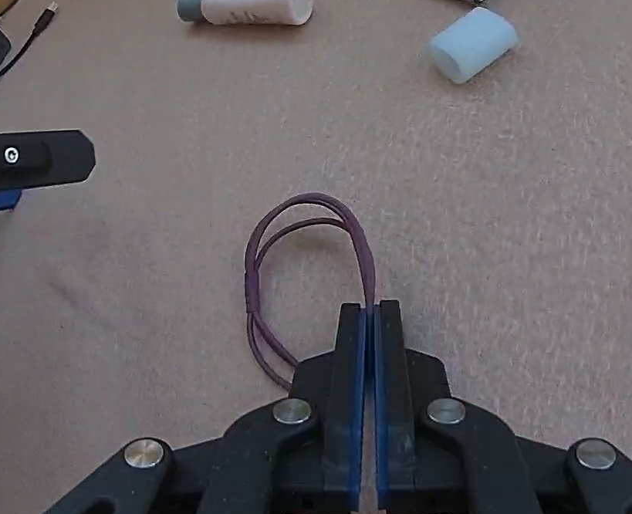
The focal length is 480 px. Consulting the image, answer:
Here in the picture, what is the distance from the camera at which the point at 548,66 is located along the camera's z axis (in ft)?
0.477

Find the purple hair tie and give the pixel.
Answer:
[290, 269]

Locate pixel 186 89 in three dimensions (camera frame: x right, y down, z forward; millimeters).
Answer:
(-60, -73, 199)

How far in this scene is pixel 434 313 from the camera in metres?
0.127

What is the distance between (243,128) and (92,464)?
0.445ft

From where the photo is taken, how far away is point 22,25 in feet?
1.059

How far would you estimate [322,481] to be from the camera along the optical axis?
0.069 meters

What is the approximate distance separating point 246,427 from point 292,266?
0.247ft

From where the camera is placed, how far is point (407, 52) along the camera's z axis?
168mm

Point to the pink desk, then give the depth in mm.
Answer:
(560, 153), 132 mm

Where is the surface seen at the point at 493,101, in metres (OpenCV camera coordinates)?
(0.060, -0.052, 0.147)

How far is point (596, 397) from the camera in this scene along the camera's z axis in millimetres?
103

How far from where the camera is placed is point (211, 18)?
205mm

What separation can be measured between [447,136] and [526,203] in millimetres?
35

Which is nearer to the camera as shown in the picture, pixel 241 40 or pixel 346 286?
pixel 346 286

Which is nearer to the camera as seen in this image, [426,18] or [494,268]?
[494,268]

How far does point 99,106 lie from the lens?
0.218 m

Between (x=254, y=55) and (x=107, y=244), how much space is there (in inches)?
3.99

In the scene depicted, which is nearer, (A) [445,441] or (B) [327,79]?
(A) [445,441]
